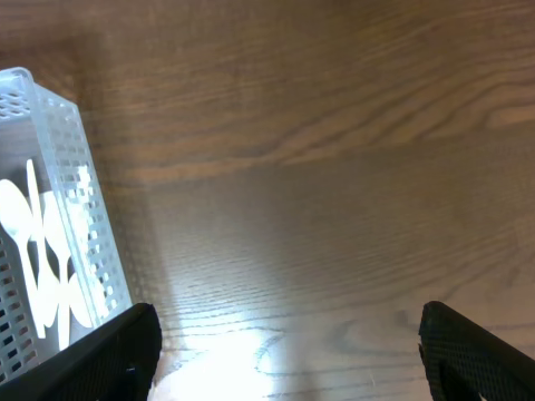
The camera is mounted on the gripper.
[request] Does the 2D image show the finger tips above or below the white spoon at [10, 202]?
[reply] below
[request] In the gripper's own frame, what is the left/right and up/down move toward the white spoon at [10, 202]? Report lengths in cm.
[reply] left 27; down 8
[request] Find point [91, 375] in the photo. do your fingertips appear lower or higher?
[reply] higher
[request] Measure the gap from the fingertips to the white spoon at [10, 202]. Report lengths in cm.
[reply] 37
